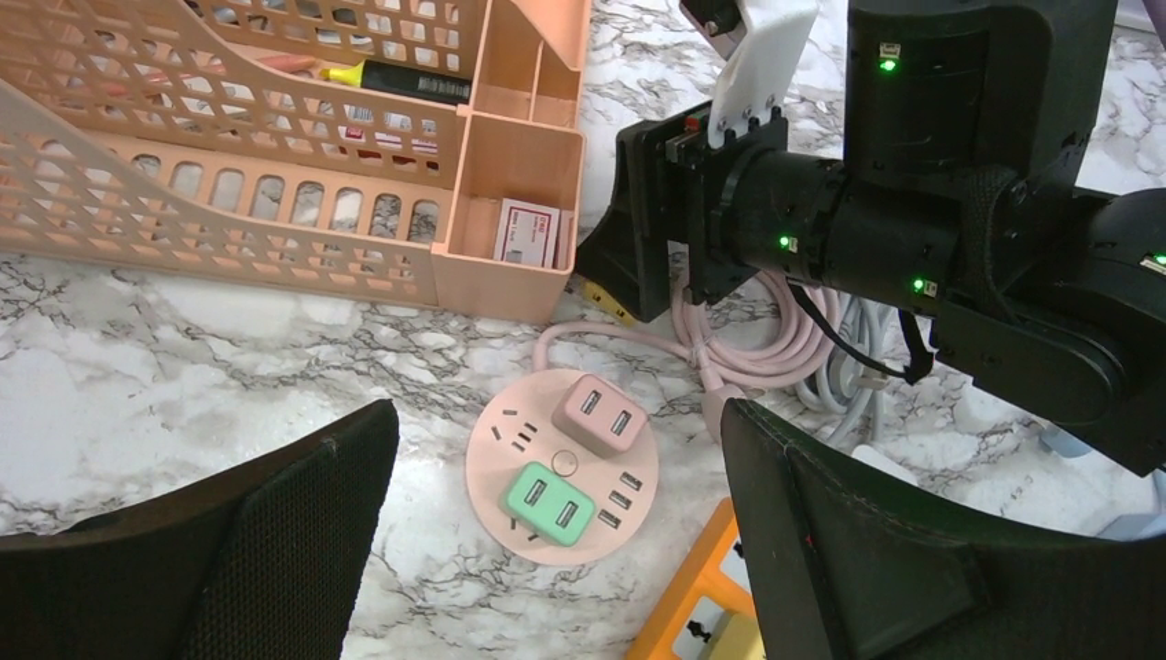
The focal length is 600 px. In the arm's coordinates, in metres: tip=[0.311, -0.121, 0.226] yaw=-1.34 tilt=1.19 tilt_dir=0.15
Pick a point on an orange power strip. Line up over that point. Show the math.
Orange power strip: pixel (701, 622)
Where the gripper would land: (507, 471)
Gap right in the image ≈ 0.106 m
Gap up in the image ≈ -0.078 m
Image right, in the arm's axes = (cos(yaw), sin(yaw)) = (cos(-1.34), sin(-1.34)) = (0.229, -0.973)
Image up, in the arm's axes = (-sin(yaw), cos(yaw)) = (0.973, 0.229)
Move = gap right × image right + gap up × image up = 0.106 × (0.229, -0.973) + (-0.078) × (0.973, 0.229) = (-0.052, -0.121) m
Goal = tip + move = (0.311, -0.121) + (-0.052, -0.121) = (0.259, -0.242) m
Distance to move = √((-0.052)² + (-0.121)²) = 0.132 m
Lined up before moving (within 0.02 m)? 0.132 ≥ 0.02, so no
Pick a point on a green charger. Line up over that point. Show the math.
Green charger: pixel (545, 501)
Where the gripper would land: (507, 471)
Gap right in the image ≈ 0.015 m
Gap up in the image ≈ -0.017 m
Image right, in the arm's axes = (cos(yaw), sin(yaw)) = (cos(-1.34), sin(-1.34)) = (0.229, -0.973)
Image up, in the arm's axes = (-sin(yaw), cos(yaw)) = (0.973, 0.229)
Move = gap right × image right + gap up × image up = 0.015 × (0.229, -0.973) + (-0.017) × (0.973, 0.229) = (-0.013, -0.018) m
Goal = tip + move = (0.311, -0.121) + (-0.013, -0.018) = (0.298, -0.139) m
Distance to move = √((-0.013)² + (-0.018)²) = 0.022 m
Lined up before moving (within 0.02 m)? 0.022 ≥ 0.02, so no
